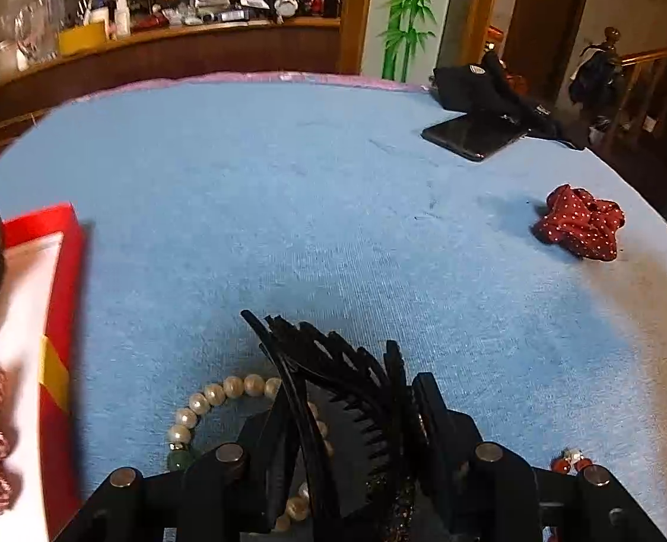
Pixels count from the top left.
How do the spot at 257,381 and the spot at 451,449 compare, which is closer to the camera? the spot at 451,449
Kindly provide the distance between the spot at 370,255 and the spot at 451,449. approx. 6.2 in
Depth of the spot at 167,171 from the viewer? approx. 11.3 in
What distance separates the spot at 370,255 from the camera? approx. 8.8 in
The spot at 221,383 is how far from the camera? approx. 6.1 in
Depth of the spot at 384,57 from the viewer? approx. 30.1 in
